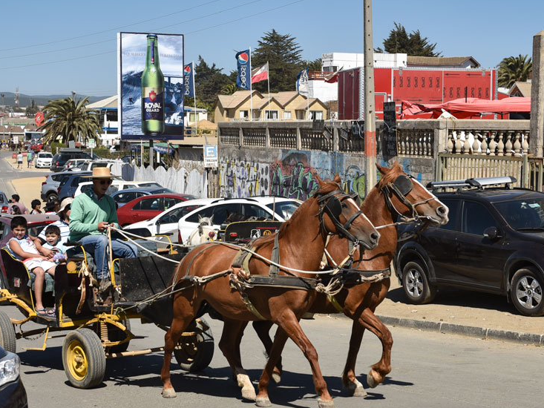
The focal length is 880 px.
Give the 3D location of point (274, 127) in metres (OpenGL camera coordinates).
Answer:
(0.11, 2.75, -31.78)

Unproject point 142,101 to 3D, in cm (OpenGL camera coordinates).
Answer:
(-786, 626, -5349)

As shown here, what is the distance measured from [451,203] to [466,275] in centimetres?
129

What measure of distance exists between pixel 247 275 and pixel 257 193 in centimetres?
2521

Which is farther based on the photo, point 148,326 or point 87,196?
point 148,326

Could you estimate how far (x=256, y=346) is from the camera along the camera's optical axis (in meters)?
12.5

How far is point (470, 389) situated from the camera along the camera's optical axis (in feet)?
30.1

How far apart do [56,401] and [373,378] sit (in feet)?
10.6

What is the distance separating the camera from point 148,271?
31.9ft

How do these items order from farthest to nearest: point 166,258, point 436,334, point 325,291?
point 436,334, point 166,258, point 325,291

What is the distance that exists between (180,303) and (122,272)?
87 cm

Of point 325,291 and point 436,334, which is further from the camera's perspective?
point 436,334

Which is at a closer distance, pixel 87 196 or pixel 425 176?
pixel 87 196

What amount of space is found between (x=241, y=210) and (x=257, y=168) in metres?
12.2

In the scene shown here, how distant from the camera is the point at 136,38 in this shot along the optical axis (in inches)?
2095

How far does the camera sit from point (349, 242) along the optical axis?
28.3 ft

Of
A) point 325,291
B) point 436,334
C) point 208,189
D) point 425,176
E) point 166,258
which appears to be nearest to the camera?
point 325,291

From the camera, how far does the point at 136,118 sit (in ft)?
176

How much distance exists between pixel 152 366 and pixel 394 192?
13.3ft

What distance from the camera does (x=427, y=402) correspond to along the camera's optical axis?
852cm

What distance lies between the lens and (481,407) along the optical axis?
8277mm

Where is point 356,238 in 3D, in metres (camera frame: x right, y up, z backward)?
(0.76, -0.31, -7.94)

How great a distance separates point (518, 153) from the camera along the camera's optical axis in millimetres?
18876
